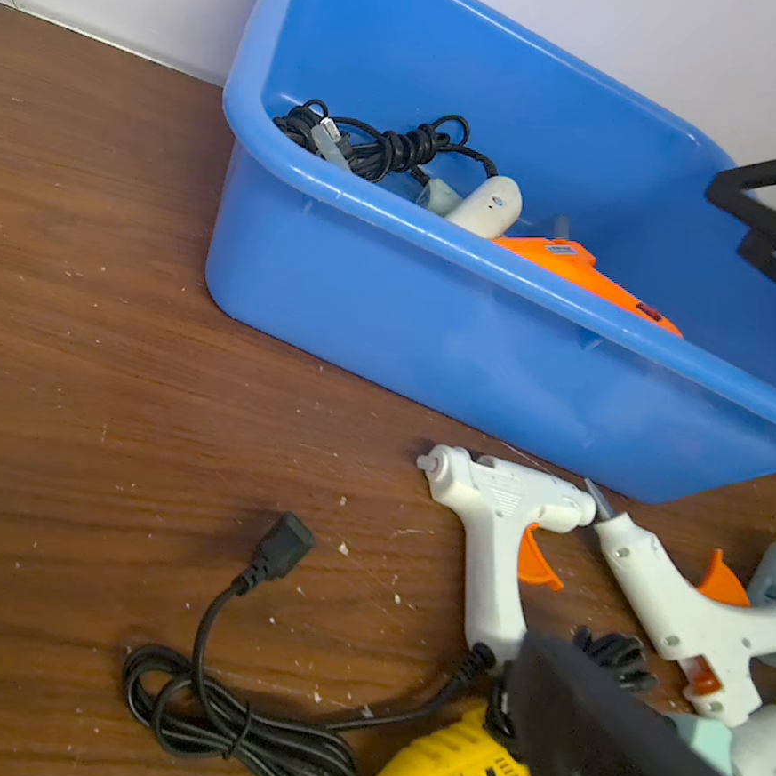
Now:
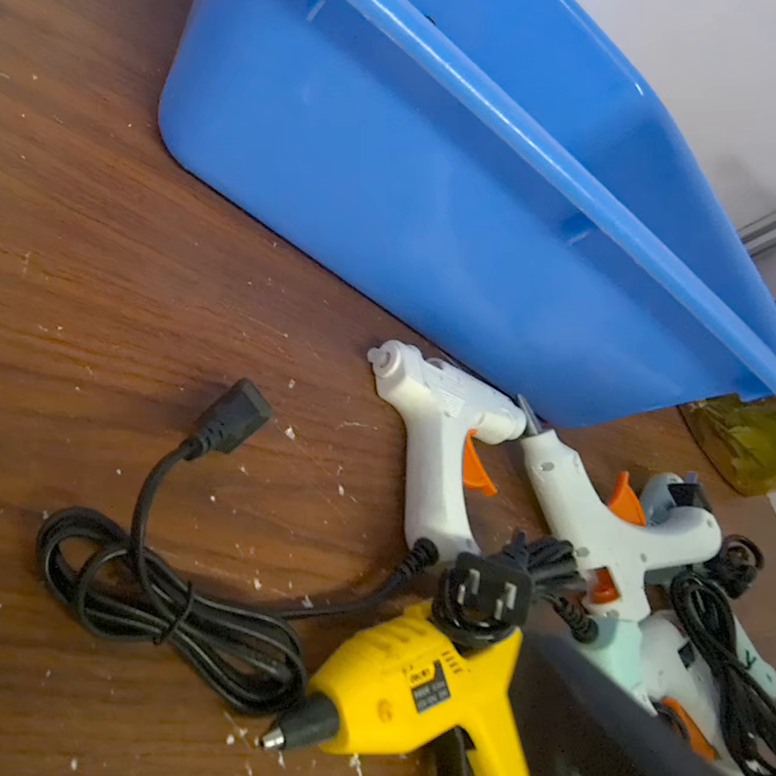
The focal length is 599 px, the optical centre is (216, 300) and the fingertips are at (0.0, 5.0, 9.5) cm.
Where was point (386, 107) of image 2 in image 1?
[388, 263]
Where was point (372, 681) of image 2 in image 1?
out of view
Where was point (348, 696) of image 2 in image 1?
out of view
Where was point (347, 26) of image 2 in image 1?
[339, 214]
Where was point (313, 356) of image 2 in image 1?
[363, 470]
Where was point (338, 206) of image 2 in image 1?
[369, 335]
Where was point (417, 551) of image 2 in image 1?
[473, 656]
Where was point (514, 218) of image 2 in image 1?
[532, 332]
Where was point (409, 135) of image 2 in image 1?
[414, 281]
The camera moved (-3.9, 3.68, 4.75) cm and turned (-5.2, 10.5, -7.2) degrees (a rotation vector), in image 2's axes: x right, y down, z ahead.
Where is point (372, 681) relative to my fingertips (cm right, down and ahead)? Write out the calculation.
In image 1: out of view, so can't triangulate
Estimated depth ≈ 19.5 cm
Right of the camera ≈ 5.1 cm
Down from the camera ≈ 11.5 cm
From the fingertips = (right, down, depth) - fingertips = (5.1, 11.5, 19.5) - (0.0, 5.0, 9.5) = (5.1, 6.5, 10.0) cm
If I closed now, would that point be between the fingertips? no
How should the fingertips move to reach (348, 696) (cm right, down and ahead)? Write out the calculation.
In image 1: out of view, so can't triangulate
Estimated depth ≈ 19.0 cm
Right of the camera ≈ 4.2 cm
Down from the camera ≈ 11.7 cm
From the fingertips = (right, down, depth) - fingertips = (4.2, 11.7, 19.0) - (0.0, 5.0, 9.5) = (4.2, 6.7, 9.5) cm
If I closed now, would that point be between the fingertips? no
